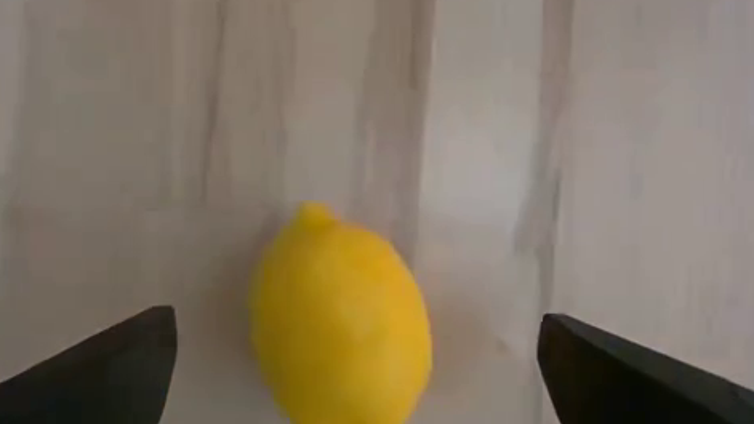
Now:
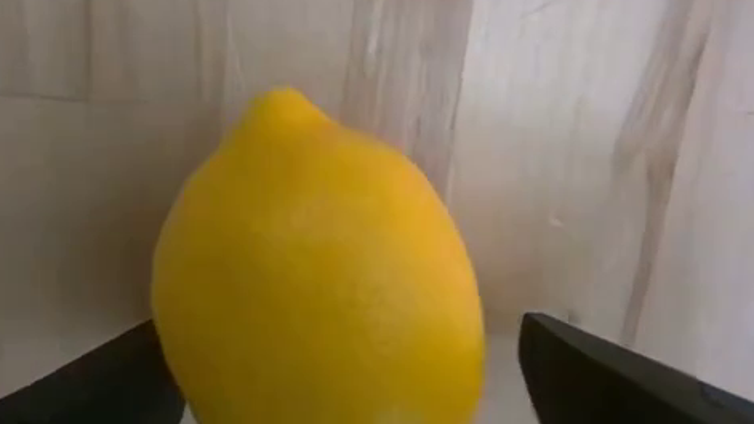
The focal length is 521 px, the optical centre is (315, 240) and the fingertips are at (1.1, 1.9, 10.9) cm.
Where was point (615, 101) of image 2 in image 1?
[511, 206]
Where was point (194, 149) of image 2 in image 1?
[260, 239]
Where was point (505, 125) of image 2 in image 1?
[446, 223]
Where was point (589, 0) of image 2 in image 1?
[490, 148]
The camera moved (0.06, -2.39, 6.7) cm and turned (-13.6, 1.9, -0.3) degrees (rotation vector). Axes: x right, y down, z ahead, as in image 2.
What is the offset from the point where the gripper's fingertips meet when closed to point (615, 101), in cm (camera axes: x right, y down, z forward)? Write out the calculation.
Match in image 1: (511, 206)
Lens distortion: small
Corrected for the turn = (511, 206) rotated by (13.6, -1.9, 0.3) degrees = (500, 80)
Parallax in x = 500 - 615 = -115 px
Pixels from centre = 500 - 315 = 185 px
Depth = (focal length × move right - pixels from centre × move ahead) / parallax = (521 × 0.06 - 185 × 6.7) / (-115) = (31.26 - 1239.5) / (-115) = -1208.24 / (-115) = 10.5 cm
Right of the camera = (x - centre x) × depth / focal length = (615 - 315) × 10.5 / 521 = 6.0 cm
Down from the camera = (y - centre y) × depth / focal length = (101 - 240) × 10.5 / 521 = -2.8 cm
Offset = (right, down, depth) - fingertips = (6.0, -2.8, 10.5) - (1.1, 1.9, 10.9) = (4.9, -4.7, -0.4) cm
Between the fingers? no
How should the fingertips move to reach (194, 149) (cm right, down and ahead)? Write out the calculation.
Match in image 1: (260, 239)
Lens distortion: small
Corrected for the turn = (260, 239) rotated by (13.6, -1.9, 0.3) degrees = (241, 112)
Parallax in x = 241 - 194 = 47 px
Pixels from centre = 241 - 315 = -74 px
Depth = (focal length × move right - pixels from centre × move ahead) / parallax = (521 × 0.06 - (-74) × 6.7) / 47 = (31.26 - (-495.8)) / 47 = 527.06 / 47 = 11.2 cm
Right of the camera = (x - centre x) × depth / focal length = (194 - 315) × 11.2 / 521 = -2.6 cm
Down from the camera = (y - centre y) × depth / focal length = (149 - 240) × 11.2 / 521 = -2.0 cm
Offset = (right, down, depth) - fingertips = (-2.6, -2.0, 11.2) - (1.1, 1.9, 10.9) = (-3.7, -3.9, 0.3) cm
Between the fingers? no
